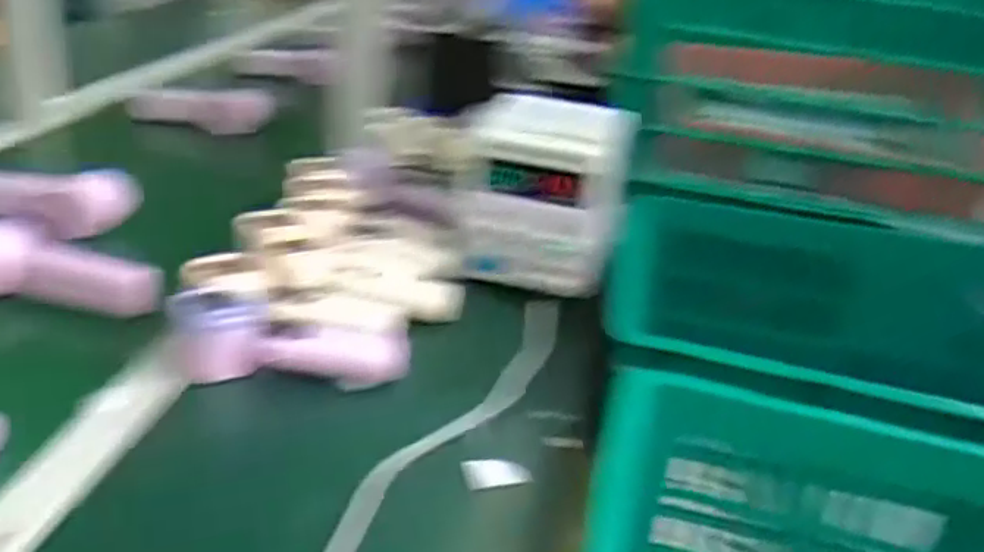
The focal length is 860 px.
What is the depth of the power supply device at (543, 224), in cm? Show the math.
Opposite edges: (550, 97), (550, 294)
Actual size ≈ 19.9 cm
Apparent size = 294 − 97 = 197 px
Distance = focal length × actual size ÷ apparent size = 860 × 19.9 ÷ 197 = 86.9 cm
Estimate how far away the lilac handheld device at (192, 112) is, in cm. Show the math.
Opposite edges: (126, 110), (276, 110)
Actual size ≈ 22.6 cm
Apparent size = 276 − 126 = 150 px
Distance = focal length × actual size ÷ apparent size = 860 × 22.6 ÷ 150 = 129.6 cm
